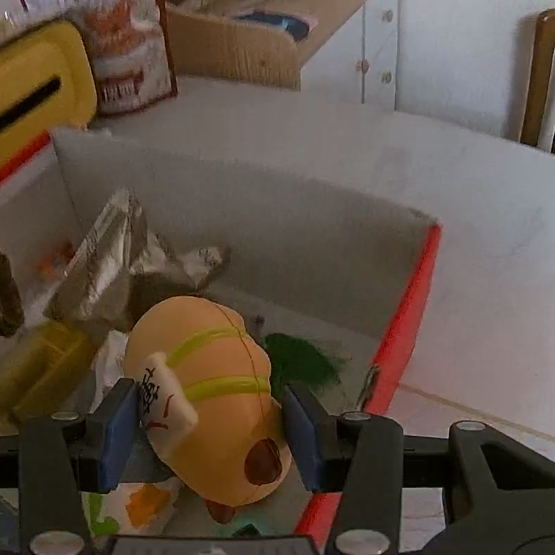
(1) Looking at the frame, which way is the box at (337, 266) from the toy, up or down?
Solution: Up.
(2) quick one: does the box at (337, 266) move right or left to get to the toy?
Solution: Left.
(3) If the toy stays put, does the box at (337, 266) need a nudge closer to the camera or farther from the camera to meet it?
Solution: Closer.
(4) Would the robot find the toy narrow enough for its fingers, which open to 0.08 m?
Solution: Yep.
